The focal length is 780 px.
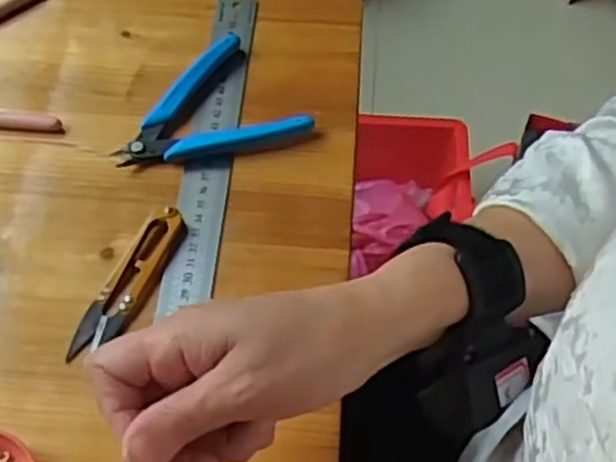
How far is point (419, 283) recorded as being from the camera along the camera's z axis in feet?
1.10

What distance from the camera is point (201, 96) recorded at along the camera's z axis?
0.51m

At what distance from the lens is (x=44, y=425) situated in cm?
39.3

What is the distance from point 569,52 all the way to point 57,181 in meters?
1.31

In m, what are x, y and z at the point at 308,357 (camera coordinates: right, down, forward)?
(0.000, 0.049, 0.304)

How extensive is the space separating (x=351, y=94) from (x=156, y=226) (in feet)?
0.52

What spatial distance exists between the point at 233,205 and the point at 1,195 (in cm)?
14.1

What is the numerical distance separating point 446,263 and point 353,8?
263mm

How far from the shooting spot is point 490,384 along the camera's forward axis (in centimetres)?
35.2

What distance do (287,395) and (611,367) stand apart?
12.1 centimetres

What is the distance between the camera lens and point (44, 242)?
0.45 m

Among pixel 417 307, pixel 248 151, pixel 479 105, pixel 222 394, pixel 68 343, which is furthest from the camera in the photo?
pixel 479 105

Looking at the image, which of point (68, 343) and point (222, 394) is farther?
point (68, 343)

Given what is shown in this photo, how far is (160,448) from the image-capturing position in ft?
0.98

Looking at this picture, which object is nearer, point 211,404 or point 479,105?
point 211,404

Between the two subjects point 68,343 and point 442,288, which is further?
point 68,343

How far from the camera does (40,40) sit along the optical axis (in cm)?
53.2

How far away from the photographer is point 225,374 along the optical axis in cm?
30.1

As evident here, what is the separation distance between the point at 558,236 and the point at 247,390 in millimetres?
173

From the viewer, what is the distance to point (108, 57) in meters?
0.53

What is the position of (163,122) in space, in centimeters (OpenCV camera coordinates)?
(-9.1, -6.8, 48.7)

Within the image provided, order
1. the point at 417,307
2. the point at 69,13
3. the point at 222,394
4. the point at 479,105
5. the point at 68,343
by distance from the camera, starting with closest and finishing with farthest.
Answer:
the point at 222,394
the point at 417,307
the point at 68,343
the point at 69,13
the point at 479,105

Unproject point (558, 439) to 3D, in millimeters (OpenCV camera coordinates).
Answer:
(82, 69, 258)
